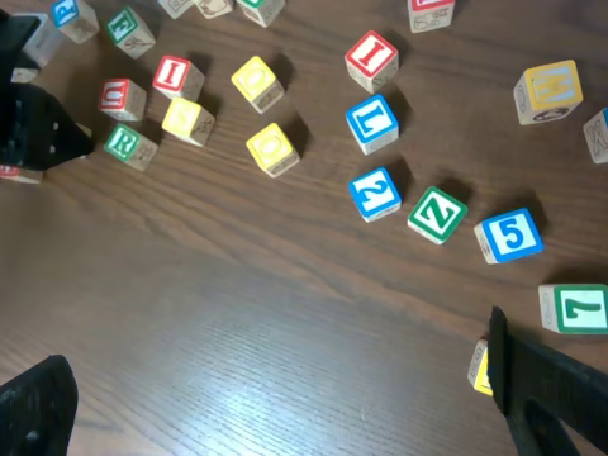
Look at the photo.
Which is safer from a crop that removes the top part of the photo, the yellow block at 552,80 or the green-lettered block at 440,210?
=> The green-lettered block.
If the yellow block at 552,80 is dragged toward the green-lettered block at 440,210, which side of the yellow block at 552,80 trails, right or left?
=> Right.
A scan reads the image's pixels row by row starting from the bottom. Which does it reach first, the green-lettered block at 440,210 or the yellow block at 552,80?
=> The green-lettered block.
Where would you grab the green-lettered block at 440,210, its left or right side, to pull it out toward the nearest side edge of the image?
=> Right.
